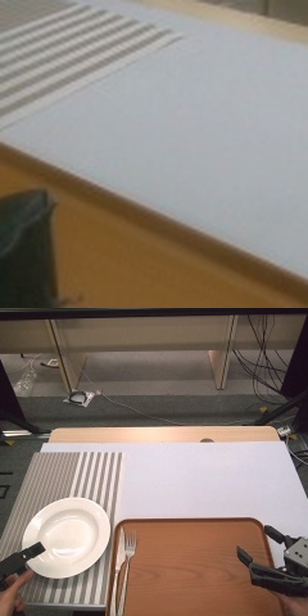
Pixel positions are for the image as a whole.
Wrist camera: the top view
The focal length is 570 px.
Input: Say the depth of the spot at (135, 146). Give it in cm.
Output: 40.0 centimeters.
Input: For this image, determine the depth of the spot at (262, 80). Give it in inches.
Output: 18.9 inches.
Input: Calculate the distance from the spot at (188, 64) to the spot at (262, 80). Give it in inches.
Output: 2.7 inches.
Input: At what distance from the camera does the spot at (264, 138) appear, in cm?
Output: 40.2 centimeters.
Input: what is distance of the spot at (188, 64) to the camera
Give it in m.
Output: 0.510 meters.
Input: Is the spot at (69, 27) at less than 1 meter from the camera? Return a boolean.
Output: True
